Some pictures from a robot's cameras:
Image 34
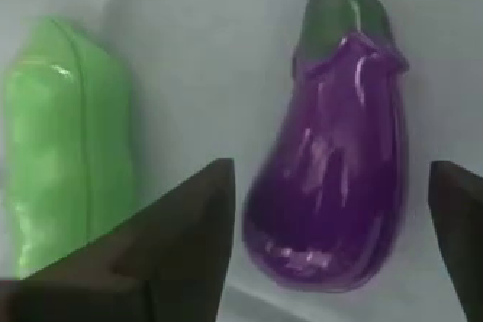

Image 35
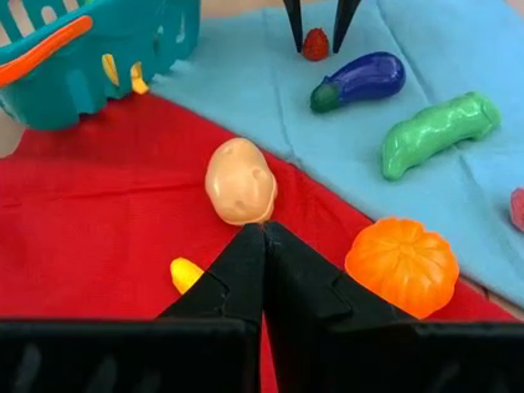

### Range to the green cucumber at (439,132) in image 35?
The green cucumber at (439,132) in image 35 sits about 252 millimetres away.

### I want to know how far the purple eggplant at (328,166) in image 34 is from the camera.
The purple eggplant at (328,166) in image 34 sits about 104 millimetres away.

